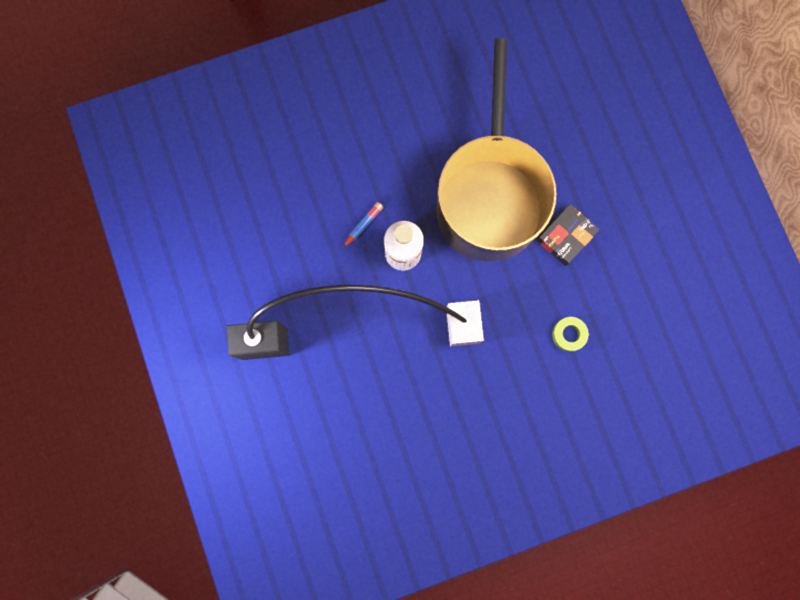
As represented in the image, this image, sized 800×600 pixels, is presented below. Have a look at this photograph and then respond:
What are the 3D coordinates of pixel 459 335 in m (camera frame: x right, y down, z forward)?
(0.102, 0.061, 1.263)

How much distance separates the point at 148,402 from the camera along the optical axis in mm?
2092

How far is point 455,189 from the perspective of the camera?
1.360m

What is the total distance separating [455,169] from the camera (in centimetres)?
134.5

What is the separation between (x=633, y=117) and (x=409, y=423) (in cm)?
71.1

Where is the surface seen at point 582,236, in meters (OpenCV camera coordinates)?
(0.329, -0.114, 1.323)

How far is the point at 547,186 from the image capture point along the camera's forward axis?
128.5cm

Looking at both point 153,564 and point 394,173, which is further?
point 153,564

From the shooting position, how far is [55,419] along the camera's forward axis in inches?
82.01

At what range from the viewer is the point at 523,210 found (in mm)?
1355

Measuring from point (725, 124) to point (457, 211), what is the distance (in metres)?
0.536

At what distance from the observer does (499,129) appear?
1260 millimetres

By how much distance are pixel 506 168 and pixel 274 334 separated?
0.530 meters

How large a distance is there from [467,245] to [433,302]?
0.124m

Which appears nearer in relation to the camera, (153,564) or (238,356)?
(238,356)

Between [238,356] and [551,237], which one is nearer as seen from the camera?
[238,356]

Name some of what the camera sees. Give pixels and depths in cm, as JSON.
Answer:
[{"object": "box", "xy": [568, 235], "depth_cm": 132.3}, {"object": "marker", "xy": [363, 223], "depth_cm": 133.7}]

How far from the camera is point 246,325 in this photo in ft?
3.949
